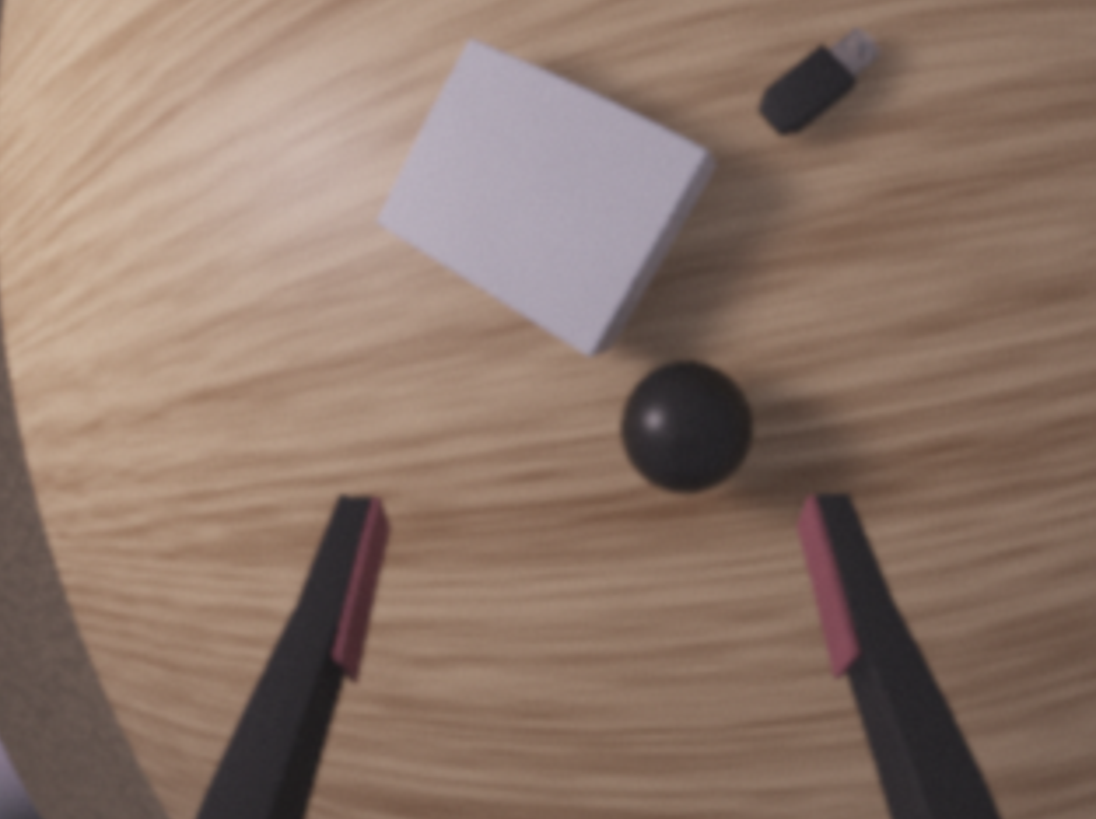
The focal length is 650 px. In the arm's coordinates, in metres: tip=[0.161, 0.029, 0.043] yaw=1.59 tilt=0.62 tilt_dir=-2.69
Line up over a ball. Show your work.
Ball: pixel (688, 428)
Spot straight below the gripper: (656, 441)
Error right in the image ≈ 0.009 m
Error up in the image ≈ 0.005 m
Image right, in the arm's axes = (cos(yaw), sin(yaw)) = (cos(1.59), sin(1.59)) = (-0.019, 1.000)
Image up, in the arm's axes = (-sin(yaw), cos(yaw)) = (-1.000, -0.019)
Move = error right × image right + error up × image up = 0.009 × (-0.019, 1.000) + 0.005 × (-1.000, -0.019) = (-0.005, 0.009) m
Target = tip + move = (0.161, 0.029) + (-0.005, 0.009) = (0.156, 0.038) m
Length of the move = √((-0.005)² + 0.009²) = 0.010 m
Lined up before moving (within 0.02 m)? 0.010 < 0.02, so yes
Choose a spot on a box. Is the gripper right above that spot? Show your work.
Box: pixel (544, 194)
Spot straight below the gripper: (656, 441)
Error right in the image ≈ -0.040 m
Error up in the image ≈ 0.075 m
Image right, in the arm's axes = (cos(yaw), sin(yaw)) = (cos(1.59), sin(1.59)) = (-0.019, 1.000)
Image up, in the arm's axes = (-sin(yaw), cos(yaw)) = (-1.000, -0.019)
Move = error right × image right + error up × image up = -0.040 × (-0.019, 1.000) + 0.075 × (-1.000, -0.019) = (-0.074, -0.041) m
Target = tip + move = (0.161, 0.029) + (-0.074, -0.041) = (0.087, -0.012) m
Length of the move = √((-0.074)² + (-0.041)²) = 0.085 m
Lined up (within 0.02 m)? 0.085 ≥ 0.02, so no
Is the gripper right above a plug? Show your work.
Plug: pixel (817, 82)
Spot straight below the gripper: (656, 441)
Error right in the image ≈ 0.049 m
Error up in the image ≈ 0.113 m
Image right, in the arm's axes = (cos(yaw), sin(yaw)) = (cos(1.59), sin(1.59)) = (-0.019, 1.000)
Image up, in the arm's axes = (-sin(yaw), cos(yaw)) = (-1.000, -0.019)
Move = error right × image right + error up × image up = 0.049 × (-0.019, 1.000) + 0.113 × (-1.000, -0.019) = (-0.114, 0.047) m
Target = tip + move = (0.161, 0.029) + (-0.114, 0.047) = (0.047, 0.076) m
Length of the move = √((-0.114)² + 0.047²) = 0.123 m
Lined up (within 0.02 m)? 0.123 ≥ 0.02, so no
